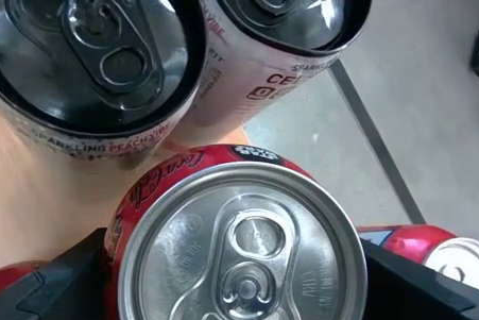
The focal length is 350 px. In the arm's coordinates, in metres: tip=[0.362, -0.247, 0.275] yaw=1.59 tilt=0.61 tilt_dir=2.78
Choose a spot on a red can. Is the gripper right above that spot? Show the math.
Red can: at (239, 270)
Spot straight below the gripper: (231, 247)
Error right in the picture ≈ -0.011 m (as if seen from straight overhead; perspective puts the point's pixel right of the landing spot)
Error up in the picture ≈ -0.006 m
Picture right, in the arm's axes = (cos(yaw), sin(yaw)) = (cos(1.59), sin(1.59)) = (-0.019, 1.000)
Picture up, in the arm's axes = (-sin(yaw), cos(yaw)) = (-1.000, -0.019)
Move = error right · picture right + error up · picture up = -0.011 · (-0.019, 1.000) + (-0.006) · (-1.000, -0.019) = (0.006, -0.011) m
Goal = tip + move = (0.362, -0.247) + (0.006, -0.011) = (0.368, -0.258) m
Distance to move = √(0.006² + (-0.011)²) = 0.013 m
Lined up (within 0.02 m)? 0.013 < 0.02, so yes
